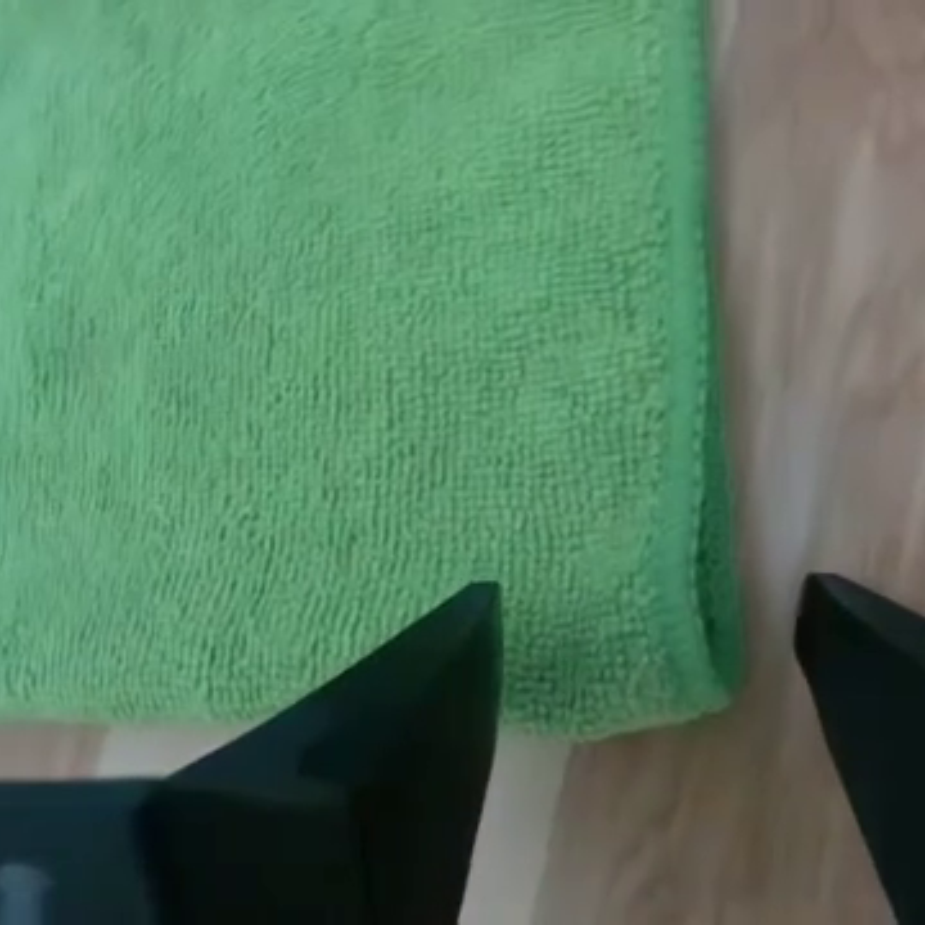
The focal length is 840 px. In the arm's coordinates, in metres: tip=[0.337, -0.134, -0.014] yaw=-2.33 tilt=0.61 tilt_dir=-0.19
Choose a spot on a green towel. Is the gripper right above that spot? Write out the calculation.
Green towel: at (232, 358)
Going straight down, the gripper lands at: (649, 617)
Error right in the image: about -0.068 m
Error up in the image: about 0.041 m
Image right, in the arm's axes = (cos(yaw), sin(yaw)) = (cos(-2.33), sin(-2.33)) = (-0.688, -0.725)
Image up, in the arm's axes = (-sin(yaw), cos(yaw)) = (0.725, -0.688)
Move = error right * image right + error up * image up = -0.068 * (-0.688, -0.725) + 0.041 * (0.725, -0.688) = (0.077, 0.021) m
Target = tip + move = (0.337, -0.134) + (0.077, 0.021) = (0.414, -0.113) m
Length of the move = sqrt(0.077^2 + 0.021^2) = 0.080 m
Lined up (within 0.02 m)? 0.080 >= 0.02, so no
